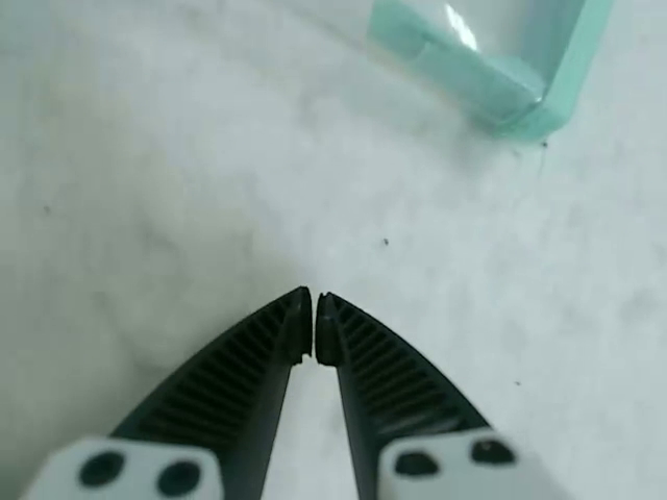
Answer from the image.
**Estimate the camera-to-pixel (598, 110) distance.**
7.9 inches

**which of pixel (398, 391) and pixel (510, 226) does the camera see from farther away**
pixel (510, 226)

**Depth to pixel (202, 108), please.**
6.8 inches

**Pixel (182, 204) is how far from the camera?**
6.6 inches

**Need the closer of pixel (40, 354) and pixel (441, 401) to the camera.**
pixel (441, 401)

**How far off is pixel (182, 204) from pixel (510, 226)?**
5.0 inches

